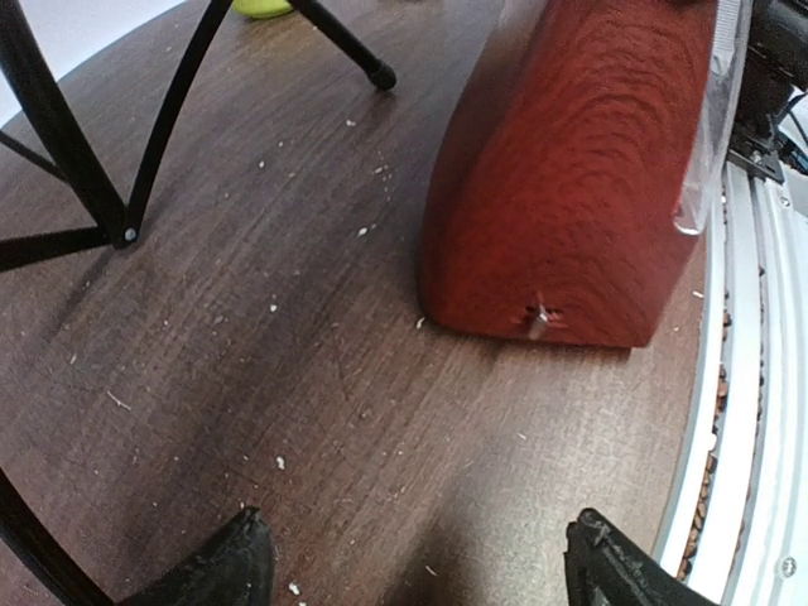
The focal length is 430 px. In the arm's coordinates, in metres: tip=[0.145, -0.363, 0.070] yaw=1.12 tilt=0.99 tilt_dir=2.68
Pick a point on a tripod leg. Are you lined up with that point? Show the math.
Tripod leg: pixel (380, 72)
Where the gripper would land, going straight down: (415, 544)
Gap right in the picture ~ -0.027 m
Gap up in the picture ~ 0.286 m
Picture right, in the arm's axes = (cos(yaw), sin(yaw)) = (cos(1.12), sin(1.12)) = (0.436, 0.900)
Picture up, in the arm's axes = (-sin(yaw), cos(yaw)) = (-0.900, 0.436)
Move = gap right * picture right + gap up * picture up = -0.027 * (0.436, 0.900) + 0.286 * (-0.900, 0.436) = (-0.269, 0.100) m
Target = tip + move = (0.145, -0.363) + (-0.269, 0.100) = (-0.124, -0.263) m
Distance to move = sqrt((-0.269)**2 + 0.100**2) = 0.287 m
Lined up (within 0.02 m)? 0.287 >= 0.02, so no
